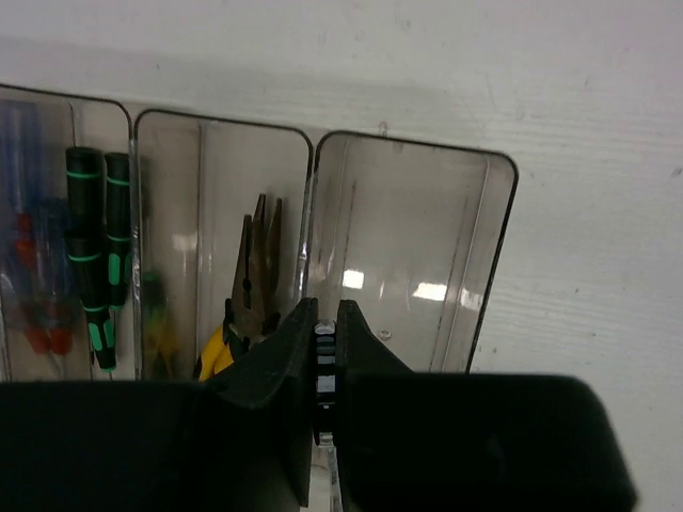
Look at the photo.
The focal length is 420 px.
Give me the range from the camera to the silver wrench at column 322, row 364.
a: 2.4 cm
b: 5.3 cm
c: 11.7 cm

c

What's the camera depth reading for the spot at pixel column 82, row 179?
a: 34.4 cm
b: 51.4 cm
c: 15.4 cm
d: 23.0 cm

d

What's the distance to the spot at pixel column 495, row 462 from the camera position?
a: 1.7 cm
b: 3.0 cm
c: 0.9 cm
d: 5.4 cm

b

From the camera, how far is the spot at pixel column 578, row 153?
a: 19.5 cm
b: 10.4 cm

a

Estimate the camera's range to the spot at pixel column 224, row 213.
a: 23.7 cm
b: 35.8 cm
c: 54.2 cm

a

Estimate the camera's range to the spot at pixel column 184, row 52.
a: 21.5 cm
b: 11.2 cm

a

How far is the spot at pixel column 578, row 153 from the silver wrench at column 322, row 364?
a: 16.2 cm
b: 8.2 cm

a

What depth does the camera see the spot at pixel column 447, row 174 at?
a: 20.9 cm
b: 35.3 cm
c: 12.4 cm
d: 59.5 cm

a

